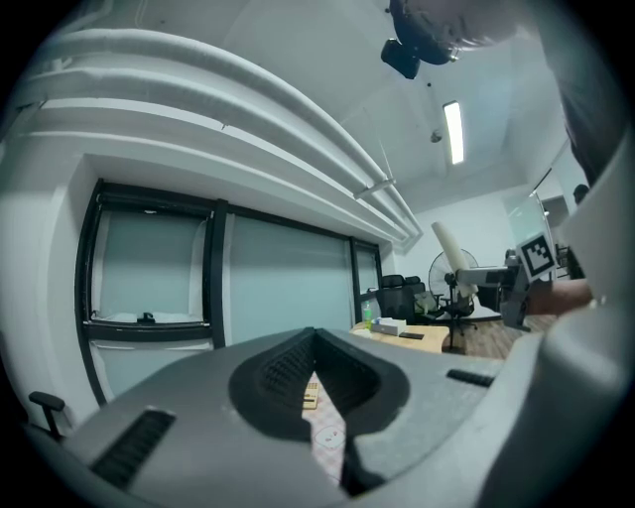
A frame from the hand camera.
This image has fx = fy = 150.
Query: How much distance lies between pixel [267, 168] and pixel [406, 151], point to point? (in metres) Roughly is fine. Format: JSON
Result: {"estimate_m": 2.5}
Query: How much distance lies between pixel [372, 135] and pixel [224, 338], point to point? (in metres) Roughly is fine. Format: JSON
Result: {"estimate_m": 2.9}
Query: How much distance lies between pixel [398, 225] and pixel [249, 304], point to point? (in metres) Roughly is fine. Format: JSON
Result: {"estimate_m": 2.4}
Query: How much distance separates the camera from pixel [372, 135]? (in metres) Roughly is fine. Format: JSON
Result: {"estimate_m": 1.8}
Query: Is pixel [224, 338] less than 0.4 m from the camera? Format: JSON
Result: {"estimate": false}
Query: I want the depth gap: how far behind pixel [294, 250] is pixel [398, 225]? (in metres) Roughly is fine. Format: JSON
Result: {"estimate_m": 0.8}
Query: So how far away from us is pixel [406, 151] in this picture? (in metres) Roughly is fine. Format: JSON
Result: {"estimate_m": 2.1}
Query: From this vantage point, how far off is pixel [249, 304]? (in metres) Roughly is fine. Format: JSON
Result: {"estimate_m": 1.1}
